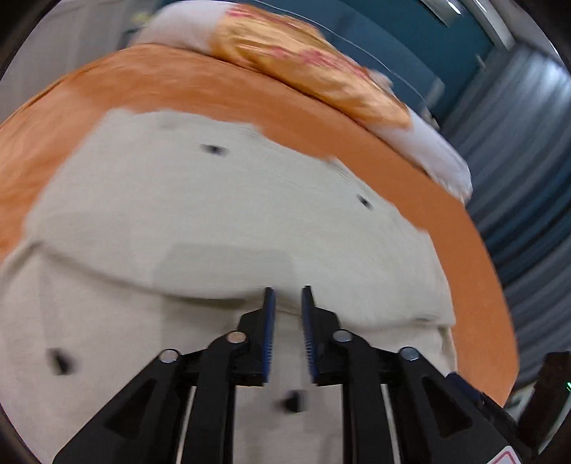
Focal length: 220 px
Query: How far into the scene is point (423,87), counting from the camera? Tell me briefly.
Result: 120.1 centimeters or so.
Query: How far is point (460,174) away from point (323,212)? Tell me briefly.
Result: Roughly 105.8 centimeters.
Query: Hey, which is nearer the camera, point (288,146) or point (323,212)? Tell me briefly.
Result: Point (323,212) is closest.
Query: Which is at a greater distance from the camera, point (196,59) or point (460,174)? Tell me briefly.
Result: It's point (460,174).
